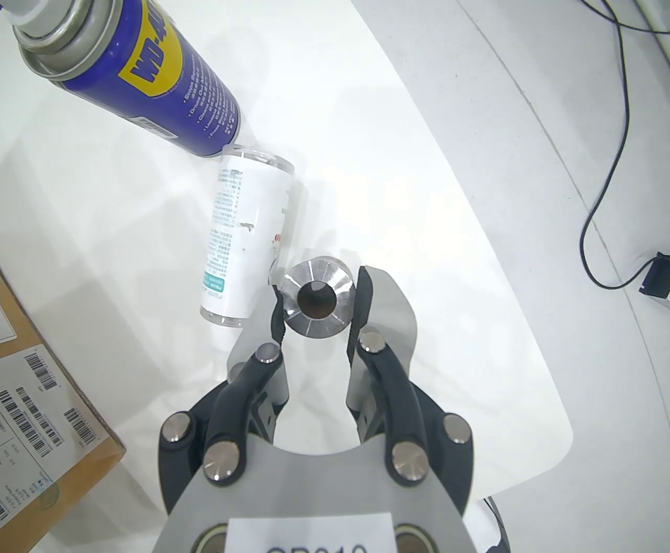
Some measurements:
A grasp on the white-labelled bottle at pixel (244, 230) requires a jaw opening of about 0.036 metres.
Taking its longest dimension, the white-labelled bottle at pixel (244, 230) measures about 0.091 metres.
A string stretched from the short metal cylinder at pixel (313, 286) to the white-labelled bottle at pixel (244, 230) would measure 0.044 metres.
The white-labelled bottle at pixel (244, 230) lies at roughly 0.124 metres from the camera.
